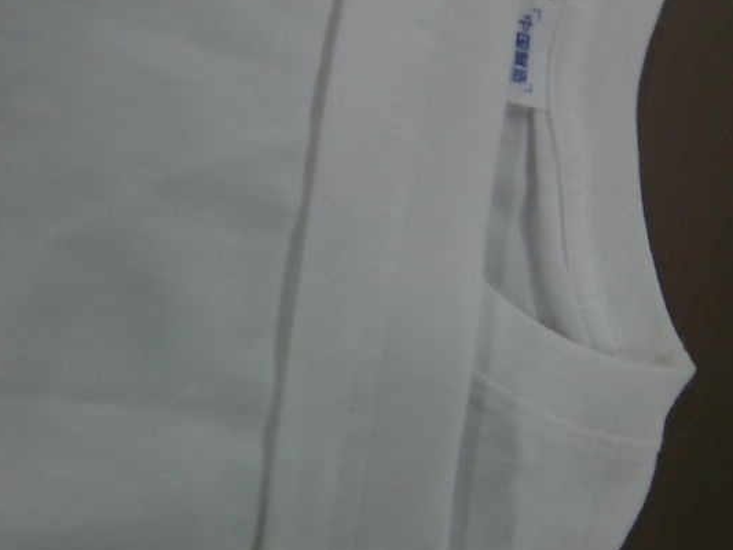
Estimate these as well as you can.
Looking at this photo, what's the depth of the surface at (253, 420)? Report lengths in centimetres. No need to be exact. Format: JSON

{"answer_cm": 14}

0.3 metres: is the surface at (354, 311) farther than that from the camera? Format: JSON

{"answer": false}

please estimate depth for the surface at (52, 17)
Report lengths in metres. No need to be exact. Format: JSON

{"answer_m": 0.13}

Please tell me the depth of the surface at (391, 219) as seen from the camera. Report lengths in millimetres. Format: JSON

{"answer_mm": 154}

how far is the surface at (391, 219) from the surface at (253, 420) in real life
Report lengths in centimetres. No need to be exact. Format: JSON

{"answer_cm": 6}

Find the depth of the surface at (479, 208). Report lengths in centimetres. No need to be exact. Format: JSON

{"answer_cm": 16}

